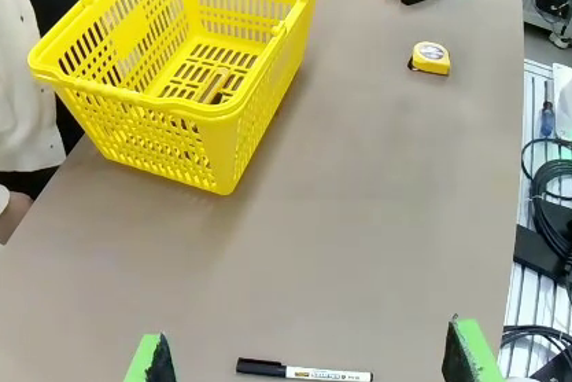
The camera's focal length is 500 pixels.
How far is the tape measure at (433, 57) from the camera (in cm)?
77.6
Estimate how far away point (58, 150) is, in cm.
72.4
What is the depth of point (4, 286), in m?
0.522
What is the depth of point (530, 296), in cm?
68.4
